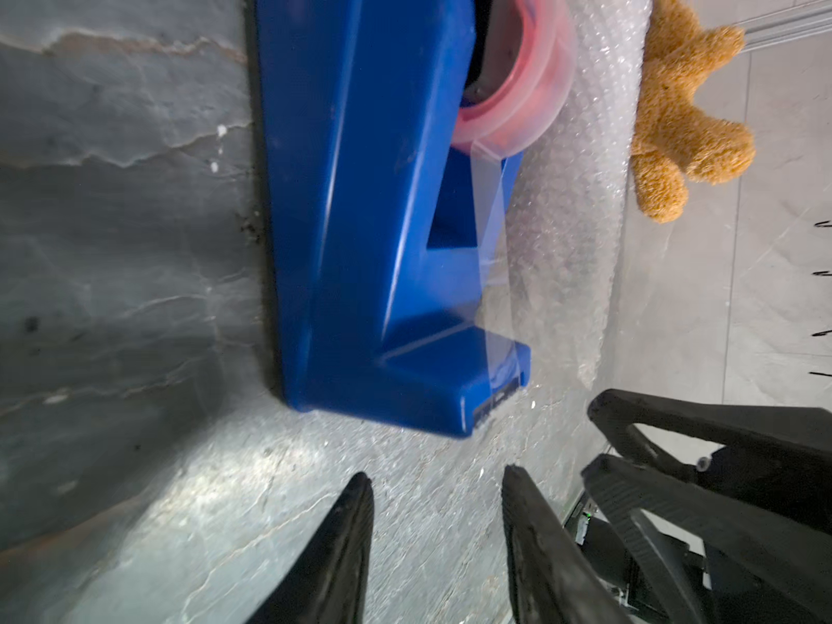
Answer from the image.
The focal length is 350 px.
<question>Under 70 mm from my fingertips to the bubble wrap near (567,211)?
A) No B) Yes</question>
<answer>A) No</answer>
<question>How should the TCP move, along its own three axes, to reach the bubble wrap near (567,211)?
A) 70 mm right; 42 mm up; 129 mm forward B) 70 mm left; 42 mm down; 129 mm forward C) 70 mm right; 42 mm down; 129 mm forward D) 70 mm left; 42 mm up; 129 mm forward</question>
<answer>A) 70 mm right; 42 mm up; 129 mm forward</answer>
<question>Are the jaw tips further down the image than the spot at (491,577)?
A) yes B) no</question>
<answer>B) no</answer>
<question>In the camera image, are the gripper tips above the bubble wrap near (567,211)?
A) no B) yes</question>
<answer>A) no</answer>
